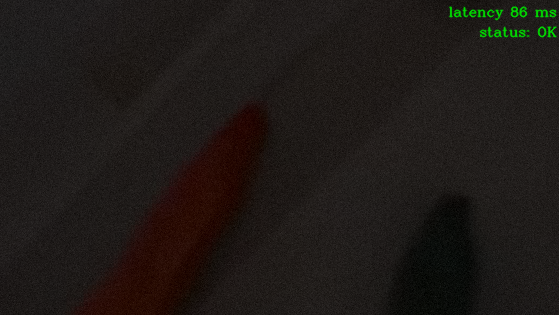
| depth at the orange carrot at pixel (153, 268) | 274 mm |
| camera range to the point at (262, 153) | 306 mm |
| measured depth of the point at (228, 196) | 286 mm |
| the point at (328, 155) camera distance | 301 mm |
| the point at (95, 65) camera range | 338 mm |
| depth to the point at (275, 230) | 297 mm |
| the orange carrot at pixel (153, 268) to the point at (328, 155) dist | 87 mm |
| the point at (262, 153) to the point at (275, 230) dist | 34 mm |
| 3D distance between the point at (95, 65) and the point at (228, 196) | 99 mm |
